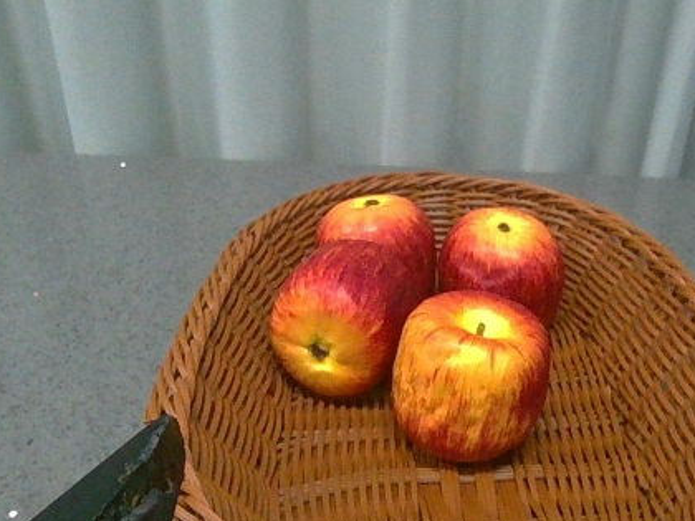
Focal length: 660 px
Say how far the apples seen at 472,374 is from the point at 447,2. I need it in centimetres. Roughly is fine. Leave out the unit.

46

